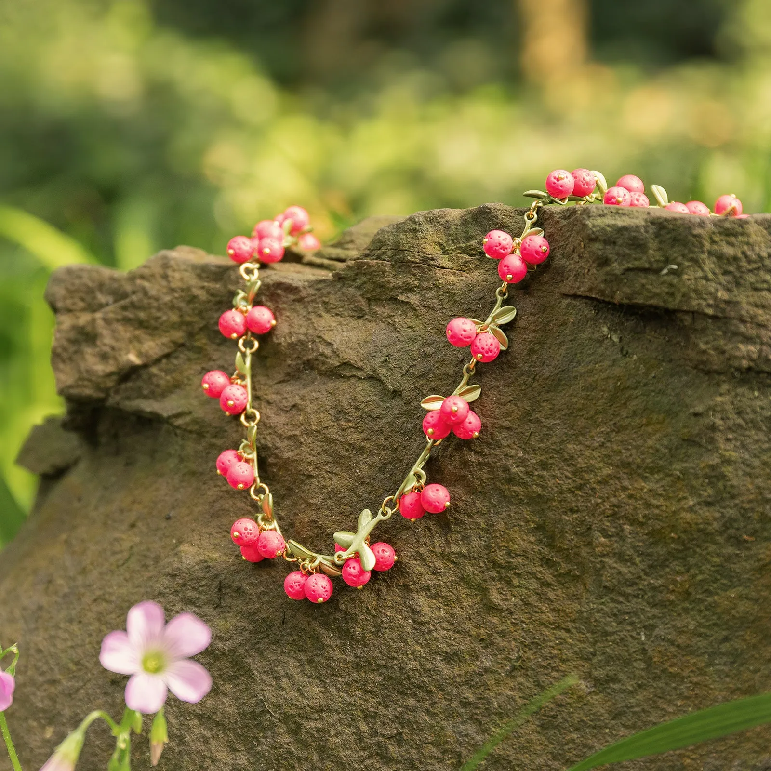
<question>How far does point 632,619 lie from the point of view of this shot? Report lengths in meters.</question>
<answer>0.261</answer>
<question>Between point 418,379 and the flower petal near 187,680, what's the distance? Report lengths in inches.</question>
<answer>3.8</answer>
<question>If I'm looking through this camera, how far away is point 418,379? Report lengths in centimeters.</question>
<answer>29.1</answer>
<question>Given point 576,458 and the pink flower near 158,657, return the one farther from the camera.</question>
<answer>point 576,458</answer>
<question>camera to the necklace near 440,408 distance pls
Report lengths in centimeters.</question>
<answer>27.4</answer>
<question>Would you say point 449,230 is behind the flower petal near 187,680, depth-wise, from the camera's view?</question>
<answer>yes</answer>
